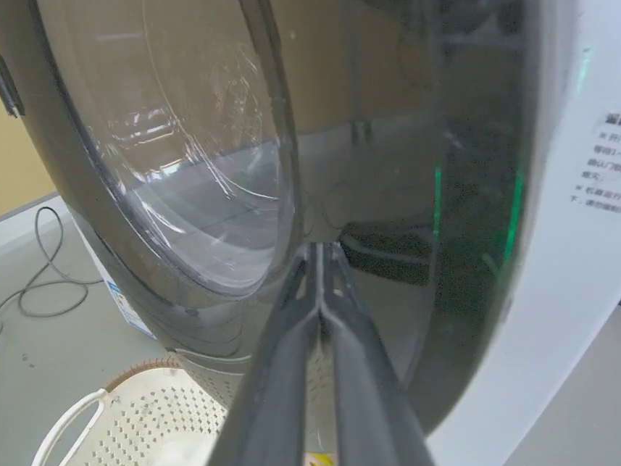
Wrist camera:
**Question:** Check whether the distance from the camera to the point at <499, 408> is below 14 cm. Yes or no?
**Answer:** No

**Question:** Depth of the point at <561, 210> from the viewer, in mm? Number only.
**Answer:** 185

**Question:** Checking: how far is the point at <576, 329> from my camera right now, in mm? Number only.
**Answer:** 217

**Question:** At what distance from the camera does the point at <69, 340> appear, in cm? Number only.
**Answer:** 67.2

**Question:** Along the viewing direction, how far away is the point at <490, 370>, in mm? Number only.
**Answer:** 271

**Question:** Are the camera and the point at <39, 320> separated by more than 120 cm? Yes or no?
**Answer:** No

